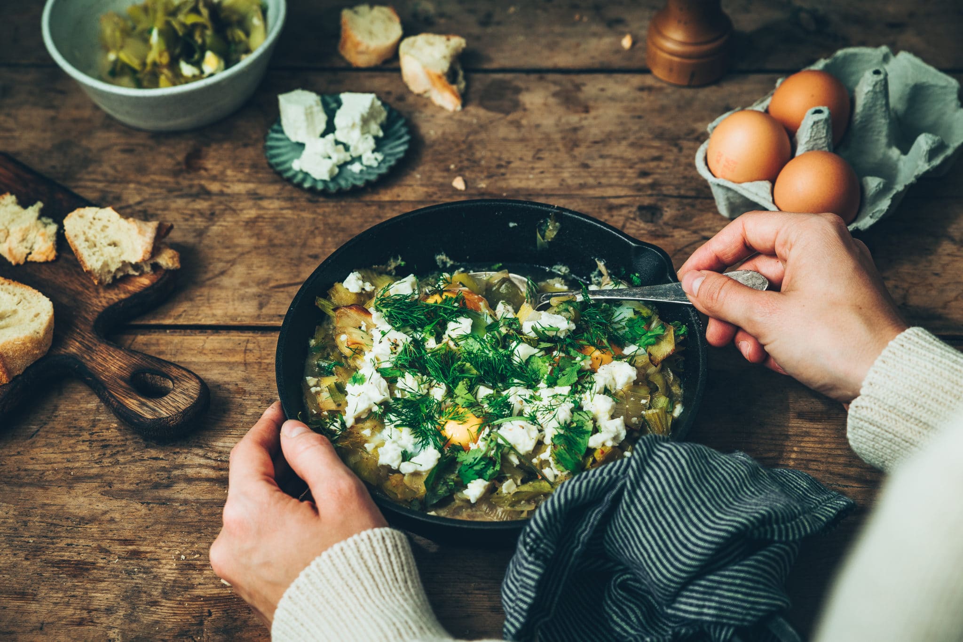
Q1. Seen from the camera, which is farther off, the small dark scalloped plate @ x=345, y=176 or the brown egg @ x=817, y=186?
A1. the small dark scalloped plate

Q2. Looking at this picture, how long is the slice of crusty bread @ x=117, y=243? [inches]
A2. approximately 2.7 inches

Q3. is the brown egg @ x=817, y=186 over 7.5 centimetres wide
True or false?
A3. false

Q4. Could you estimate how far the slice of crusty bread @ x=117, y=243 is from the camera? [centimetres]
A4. approximately 52.6 centimetres

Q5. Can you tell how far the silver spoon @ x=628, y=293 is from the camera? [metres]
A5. approximately 0.467 metres

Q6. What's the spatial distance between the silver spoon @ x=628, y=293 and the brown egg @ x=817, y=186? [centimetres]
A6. approximately 12.3 centimetres

